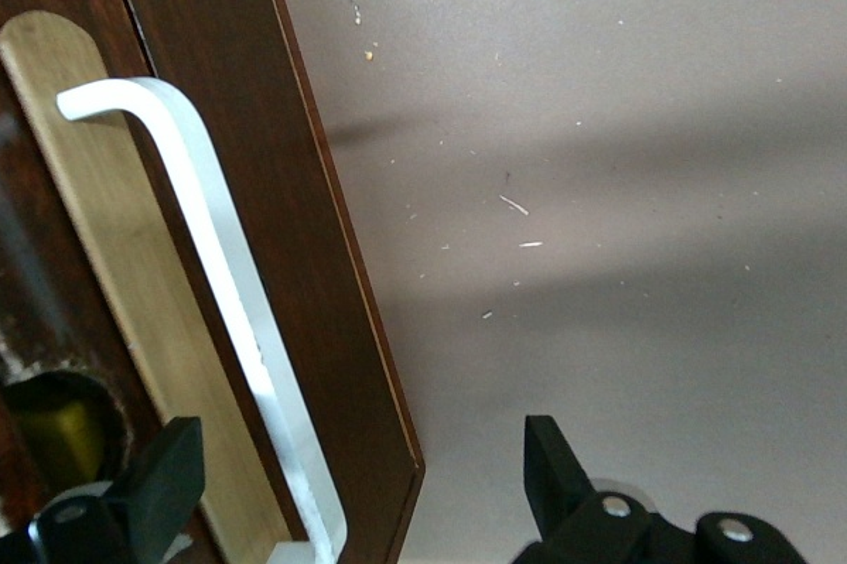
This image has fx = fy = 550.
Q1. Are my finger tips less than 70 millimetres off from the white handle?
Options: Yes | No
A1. No

